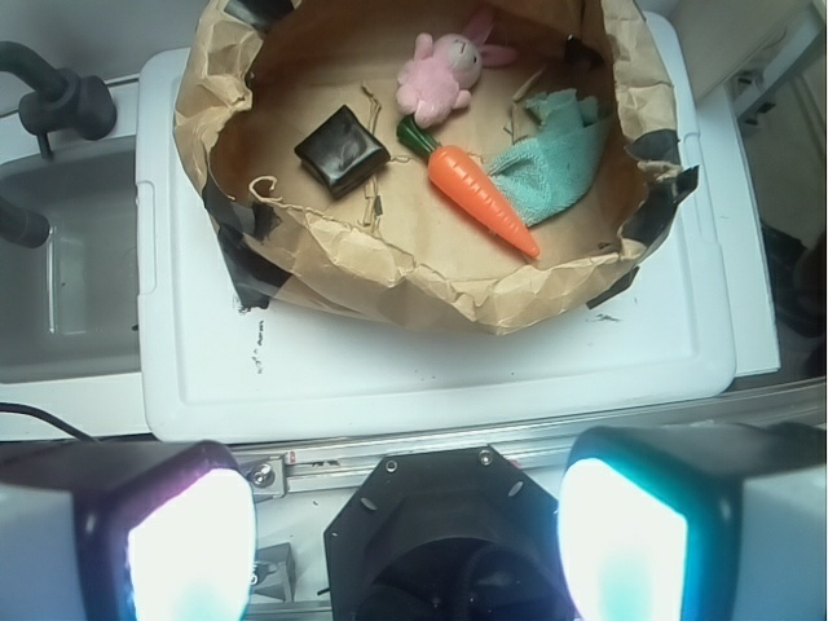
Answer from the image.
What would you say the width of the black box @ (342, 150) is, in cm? 4.6 cm
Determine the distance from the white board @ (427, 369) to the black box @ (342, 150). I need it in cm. 15.5 cm
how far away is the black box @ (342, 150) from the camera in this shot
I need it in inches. 10.9 in
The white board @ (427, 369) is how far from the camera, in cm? 28.9 cm
